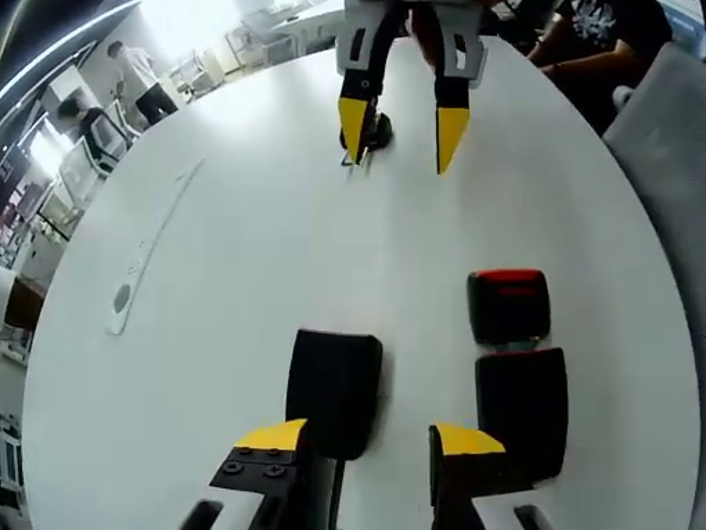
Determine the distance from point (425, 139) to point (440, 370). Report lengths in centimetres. 23.0 cm.
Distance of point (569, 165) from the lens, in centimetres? 22.1 cm.
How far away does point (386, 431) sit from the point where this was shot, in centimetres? 15.4 cm.
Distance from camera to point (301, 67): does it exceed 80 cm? Nope.
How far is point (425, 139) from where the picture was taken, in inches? 11.1 in.
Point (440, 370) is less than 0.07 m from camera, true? Nope.
